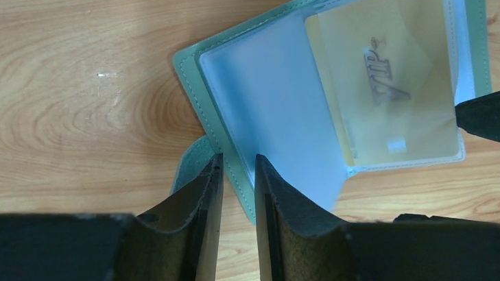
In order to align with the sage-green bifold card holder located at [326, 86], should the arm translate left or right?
Right
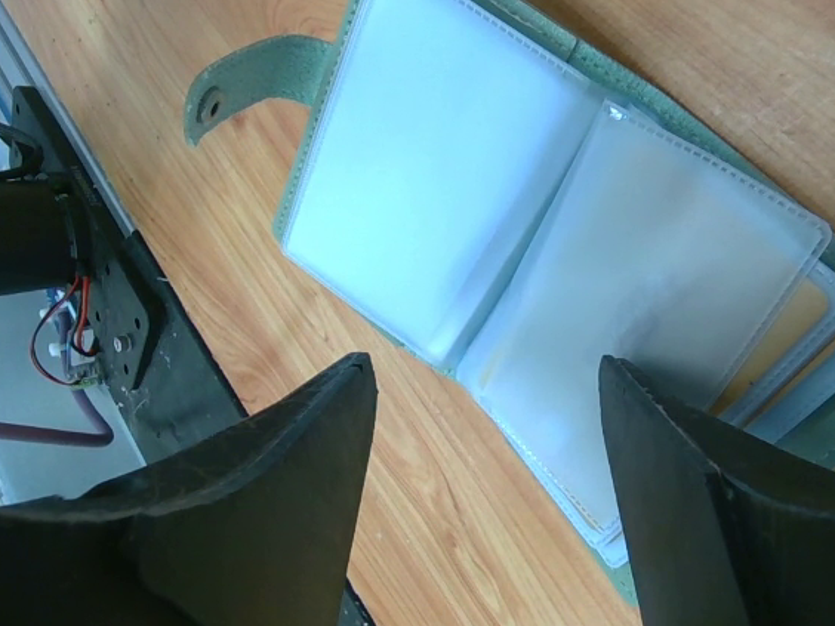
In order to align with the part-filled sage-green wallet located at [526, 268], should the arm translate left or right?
Right
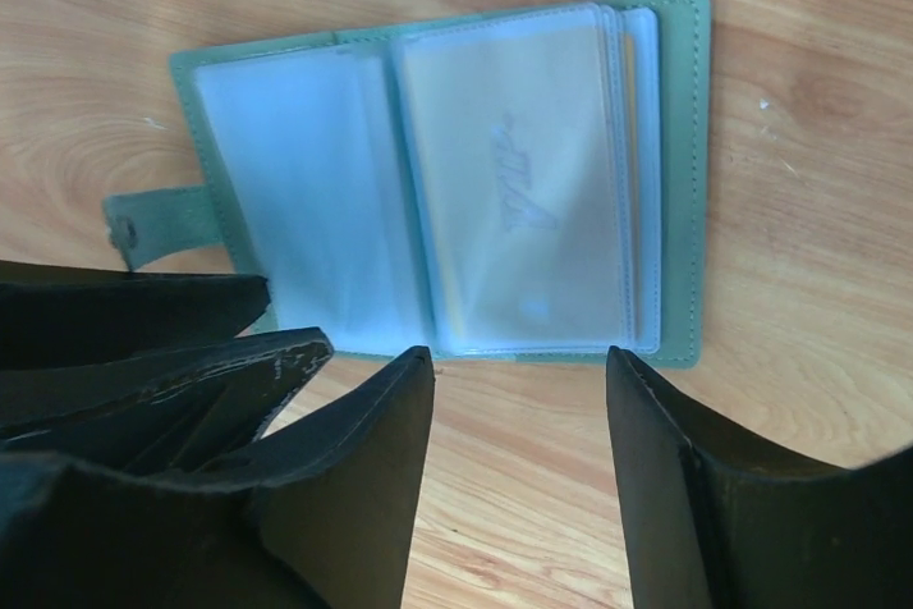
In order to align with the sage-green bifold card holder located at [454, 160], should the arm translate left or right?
Left
